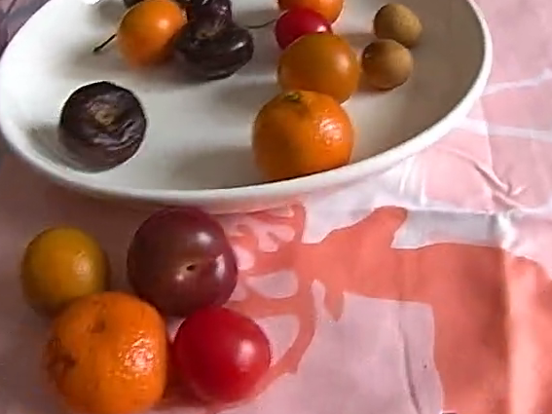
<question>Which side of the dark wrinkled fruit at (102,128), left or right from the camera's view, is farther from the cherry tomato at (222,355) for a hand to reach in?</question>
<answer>Left.</answer>
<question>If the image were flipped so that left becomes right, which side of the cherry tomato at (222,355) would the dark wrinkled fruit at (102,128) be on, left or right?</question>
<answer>Right.</answer>
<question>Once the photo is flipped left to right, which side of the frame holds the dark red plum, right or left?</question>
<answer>Right.</answer>
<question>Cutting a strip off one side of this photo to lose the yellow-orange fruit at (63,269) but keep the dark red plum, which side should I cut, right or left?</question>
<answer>Left.</answer>
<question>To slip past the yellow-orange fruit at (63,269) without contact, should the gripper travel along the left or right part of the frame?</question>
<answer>Right.</answer>
